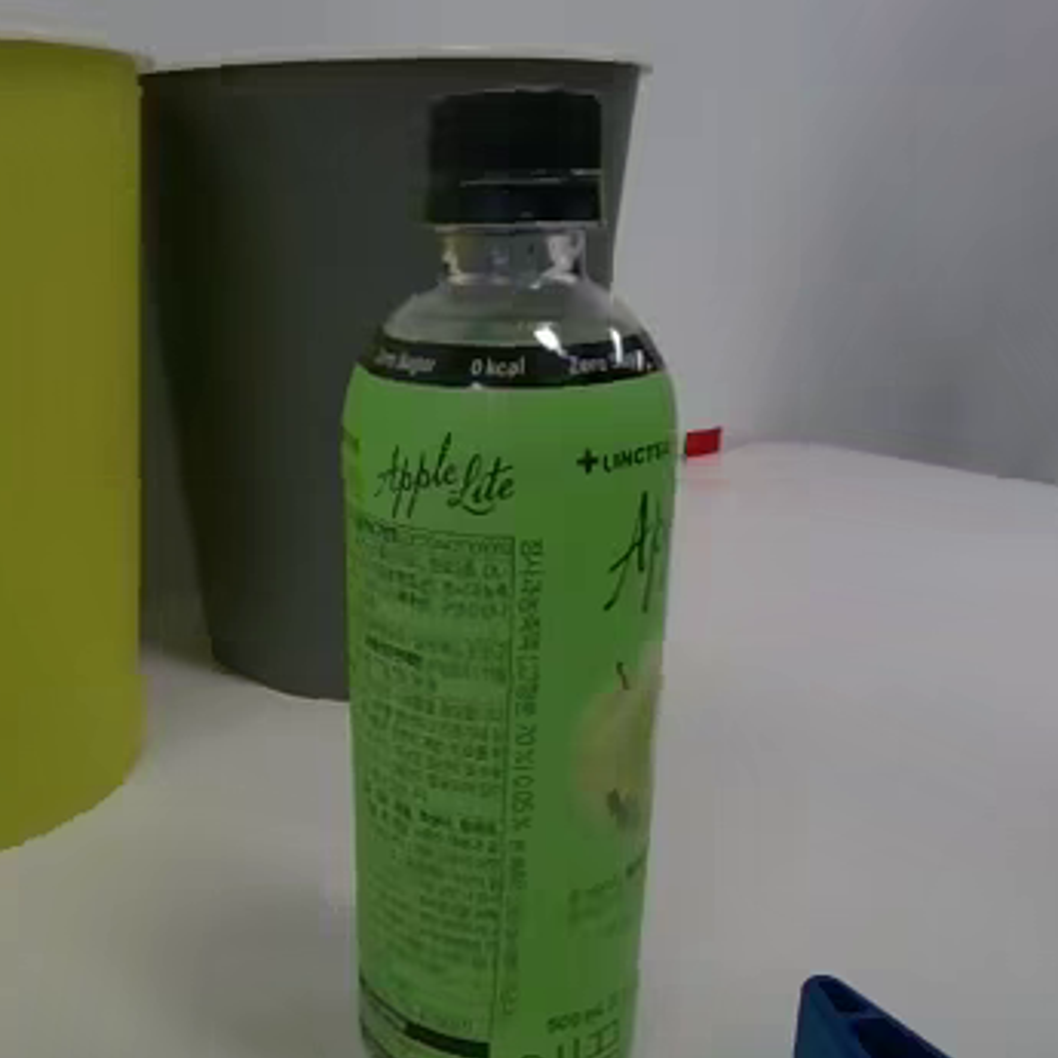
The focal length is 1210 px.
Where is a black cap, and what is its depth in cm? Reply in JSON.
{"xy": [489, 154], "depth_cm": 19.9}
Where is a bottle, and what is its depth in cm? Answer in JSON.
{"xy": [507, 473], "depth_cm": 20.3}
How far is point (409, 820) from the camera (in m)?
0.237
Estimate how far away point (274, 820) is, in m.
0.391
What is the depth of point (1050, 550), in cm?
64.1
